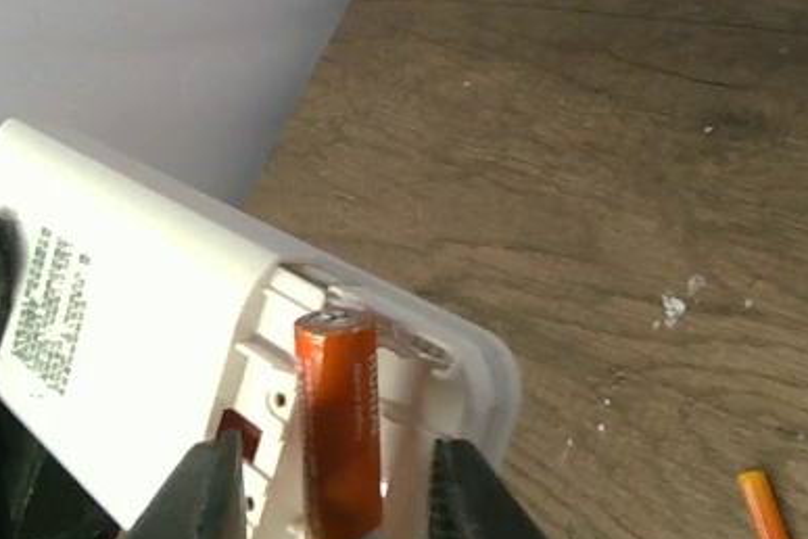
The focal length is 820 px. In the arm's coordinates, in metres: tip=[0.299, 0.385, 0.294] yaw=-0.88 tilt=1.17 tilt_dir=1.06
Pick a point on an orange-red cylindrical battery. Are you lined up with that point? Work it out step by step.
Orange-red cylindrical battery: pixel (335, 337)
Spot straight below the gripper: (370, 490)
Gap right in the picture ≈ 0.004 m
Gap up in the picture ≈ 0.013 m
Picture right, in the arm's axes = (cos(yaw), sin(yaw)) = (cos(-0.88), sin(-0.88)) = (0.637, -0.771)
Picture up, in the arm's axes = (-sin(yaw), cos(yaw)) = (0.771, 0.637)
Move = gap right × picture right + gap up × picture up = 0.004 × (0.637, -0.771) + 0.013 × (0.771, 0.637) = (0.013, 0.005) m
Target = tip + move = (0.299, 0.385) + (0.013, 0.005) = (0.312, 0.390) m
Distance to move = √(0.013² + 0.005²) = 0.014 m
Lined up (within 0.02 m)? 0.014 < 0.02, so yes
